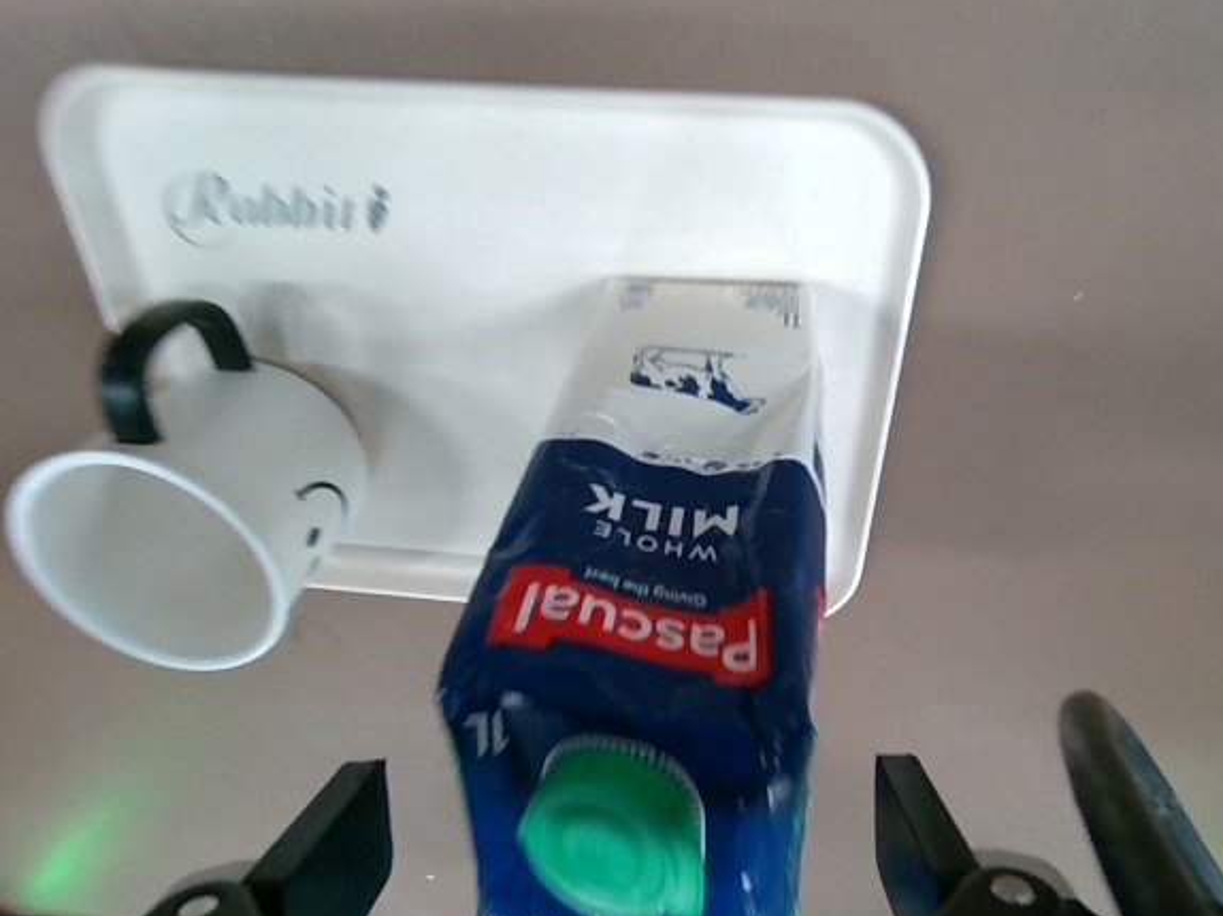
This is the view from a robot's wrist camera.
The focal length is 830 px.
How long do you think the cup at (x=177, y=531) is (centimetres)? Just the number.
11.8
